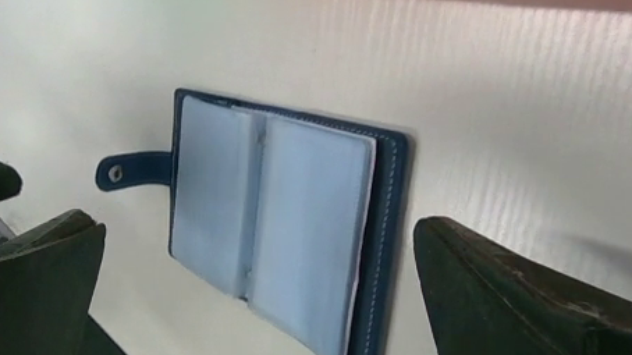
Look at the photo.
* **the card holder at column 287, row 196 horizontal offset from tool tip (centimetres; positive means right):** 1
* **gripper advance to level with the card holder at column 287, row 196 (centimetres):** 6
